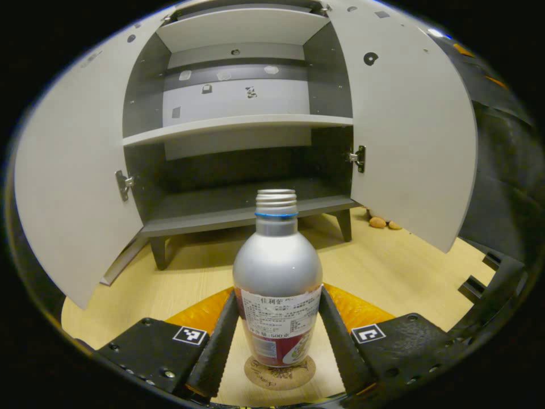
How far does the camera sit from the cabinet at (236, 122)?
A. 35.6 inches
B. 67.0 inches
C. 10.1 inches
D. 18.9 inches

C

How far does the camera sit from the bottle at (277, 284)?
A. 17.1 inches
B. 7.8 inches
C. 3.6 inches

C

How far does the camera sit from the point at (265, 274)?
A. 1.7 inches
B. 8.0 inches
C. 17.5 inches
D. 3.7 inches

D

How far does the camera sit from the point at (281, 283)?
A. 2.0 inches
B. 0.6 inches
C. 3.6 inches
D. 1.1 inches

C

How far does the camera sit from the point at (339, 313)?
A. 3.5 inches
B. 6.4 inches

A

How far does the camera sit from the point at (290, 246)?
A. 0.5 inches
B. 1.0 inches
C. 4.1 inches
D. 2.0 inches

C

Tell me the distance from the viewpoint to the point at (307, 133).
A. 36.0 inches
B. 11.6 inches
C. 6.6 inches
D. 20.4 inches

D

distance camera the point at (293, 257)
A. 3.9 inches
B. 1.1 inches
C. 1.7 inches
D. 2.5 inches

A

